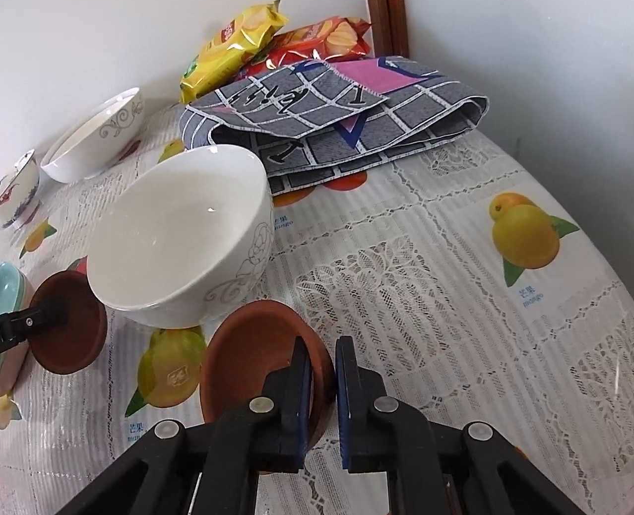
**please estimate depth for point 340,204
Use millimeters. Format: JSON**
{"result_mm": 215}

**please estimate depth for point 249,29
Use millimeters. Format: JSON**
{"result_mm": 302}

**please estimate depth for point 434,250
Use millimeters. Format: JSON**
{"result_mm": 179}

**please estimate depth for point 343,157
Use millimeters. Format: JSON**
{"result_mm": 222}

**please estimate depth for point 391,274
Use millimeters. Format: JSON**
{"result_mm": 174}

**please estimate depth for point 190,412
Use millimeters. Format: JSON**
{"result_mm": 143}

